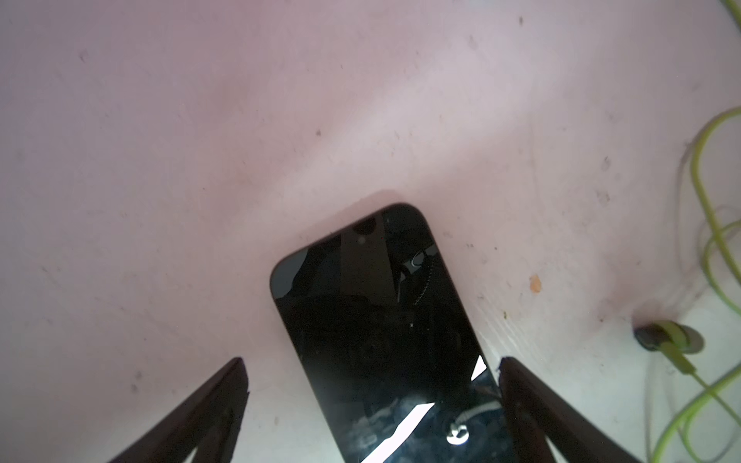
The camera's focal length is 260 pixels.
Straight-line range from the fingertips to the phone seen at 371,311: 1.1 inches.
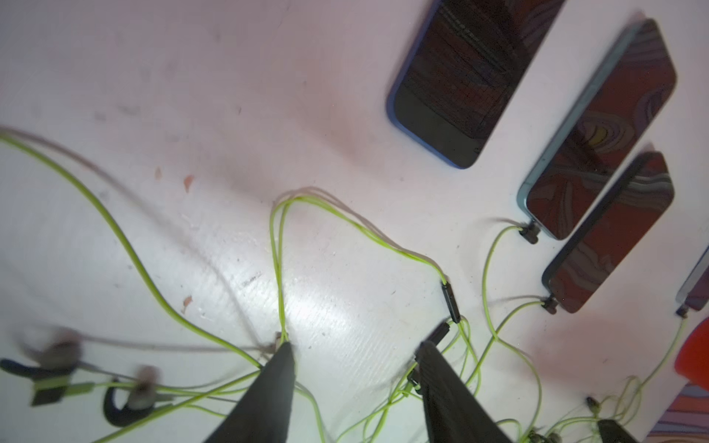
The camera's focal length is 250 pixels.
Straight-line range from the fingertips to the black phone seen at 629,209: 11.5 inches.
